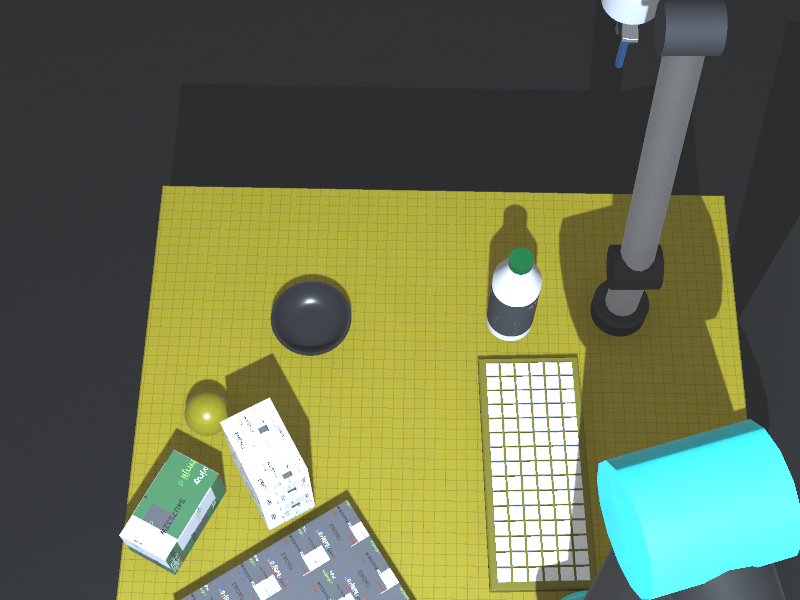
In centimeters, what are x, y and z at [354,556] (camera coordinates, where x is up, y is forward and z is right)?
(-30.6, 152.3, -5.4)

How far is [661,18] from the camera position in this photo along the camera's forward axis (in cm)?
127.1

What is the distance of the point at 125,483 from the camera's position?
239.1 cm

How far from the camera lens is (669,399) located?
164.7cm

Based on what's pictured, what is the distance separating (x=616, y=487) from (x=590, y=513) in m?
0.625

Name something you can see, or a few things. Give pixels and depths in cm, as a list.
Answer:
- bottle [514, 296]: 156.5 cm
- ball [206, 412]: 157.8 cm

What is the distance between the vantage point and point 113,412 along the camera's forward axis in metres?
2.451

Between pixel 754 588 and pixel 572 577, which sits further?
pixel 572 577

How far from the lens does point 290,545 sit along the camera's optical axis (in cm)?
152.8

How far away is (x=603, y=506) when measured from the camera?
1015mm

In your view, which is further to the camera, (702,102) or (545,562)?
(702,102)

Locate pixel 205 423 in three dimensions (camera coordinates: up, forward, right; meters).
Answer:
(-0.153, 1.580, -0.241)

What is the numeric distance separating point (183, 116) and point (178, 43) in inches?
7.58

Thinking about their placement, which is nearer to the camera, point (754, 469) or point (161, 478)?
point (754, 469)

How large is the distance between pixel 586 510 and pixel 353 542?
0.950 ft

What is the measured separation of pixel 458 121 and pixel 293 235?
1067 mm

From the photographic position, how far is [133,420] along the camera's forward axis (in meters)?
2.444

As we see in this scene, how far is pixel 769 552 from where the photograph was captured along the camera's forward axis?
94.3 cm
